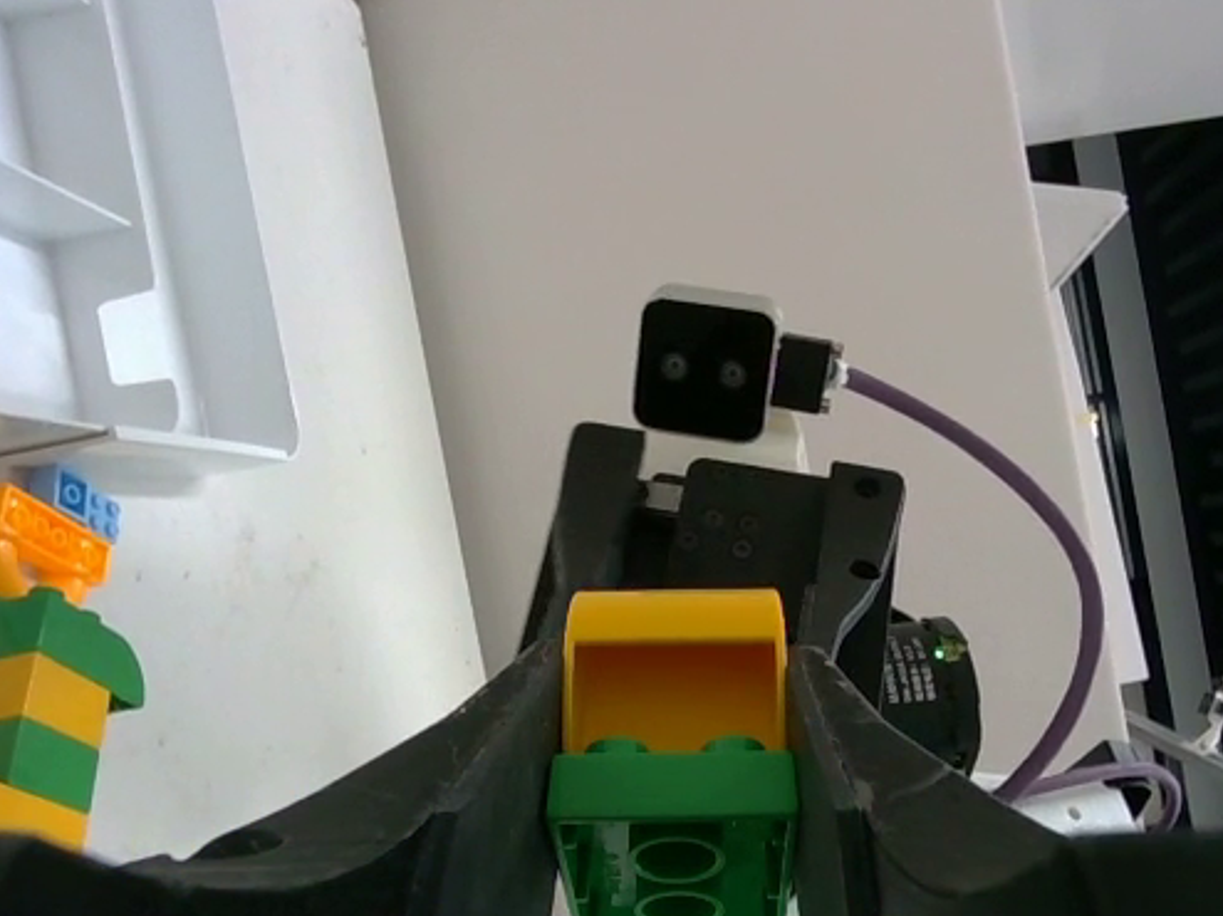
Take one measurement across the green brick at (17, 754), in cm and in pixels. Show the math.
Actual span ~ 1.6 cm
Edges: (7, 781), (30, 721)
Apparent span = sqrt((30 - 7)**2 + (781 - 721)**2) = 64 px
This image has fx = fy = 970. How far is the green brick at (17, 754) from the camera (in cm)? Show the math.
Depth = focal length * actual span / apparent span = 970 * 1.6 / 64 = 24.2 cm
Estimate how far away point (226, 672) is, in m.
0.418
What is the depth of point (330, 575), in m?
0.542
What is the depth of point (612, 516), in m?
0.245
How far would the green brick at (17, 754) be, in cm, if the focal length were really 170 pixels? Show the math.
Depth = focal length * actual span / apparent span = 170 * 1.6 / 64 = 4.2 cm
